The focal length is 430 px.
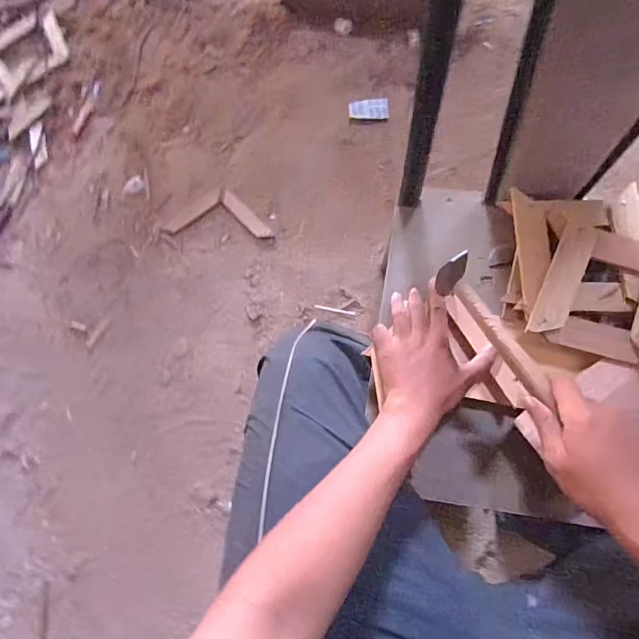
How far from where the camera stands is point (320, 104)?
1.19 meters

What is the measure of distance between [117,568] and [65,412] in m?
0.38

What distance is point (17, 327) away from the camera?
3.741 feet

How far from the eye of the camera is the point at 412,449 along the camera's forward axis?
44.1 cm

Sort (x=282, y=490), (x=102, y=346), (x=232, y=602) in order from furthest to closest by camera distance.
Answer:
(x=102, y=346), (x=282, y=490), (x=232, y=602)

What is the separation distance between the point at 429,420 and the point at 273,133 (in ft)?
3.18

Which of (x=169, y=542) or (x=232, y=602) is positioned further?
(x=169, y=542)

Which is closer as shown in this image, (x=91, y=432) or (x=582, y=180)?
(x=582, y=180)

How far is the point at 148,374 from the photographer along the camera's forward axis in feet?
3.49

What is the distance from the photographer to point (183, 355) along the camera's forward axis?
1.06 metres

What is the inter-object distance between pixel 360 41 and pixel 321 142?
30.6 centimetres

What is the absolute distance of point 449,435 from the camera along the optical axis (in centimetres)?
54.2

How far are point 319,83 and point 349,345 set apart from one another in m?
0.92

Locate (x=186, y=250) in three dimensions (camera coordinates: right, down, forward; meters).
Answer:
(-0.340, -0.178, 1.113)

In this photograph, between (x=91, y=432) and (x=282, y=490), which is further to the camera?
(x=91, y=432)

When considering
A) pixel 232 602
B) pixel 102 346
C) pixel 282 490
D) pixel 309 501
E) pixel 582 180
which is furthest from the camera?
pixel 102 346

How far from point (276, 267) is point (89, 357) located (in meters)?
0.52

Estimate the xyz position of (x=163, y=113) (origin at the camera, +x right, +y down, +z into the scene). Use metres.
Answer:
(-0.416, -0.551, 1.159)

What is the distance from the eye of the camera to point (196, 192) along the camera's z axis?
1129 millimetres

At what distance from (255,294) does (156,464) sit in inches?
18.44

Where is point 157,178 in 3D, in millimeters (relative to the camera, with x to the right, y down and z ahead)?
(-428, -371, 1143)

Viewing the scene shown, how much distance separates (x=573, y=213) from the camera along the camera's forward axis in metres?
0.53

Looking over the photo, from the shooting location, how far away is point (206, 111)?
1168 mm
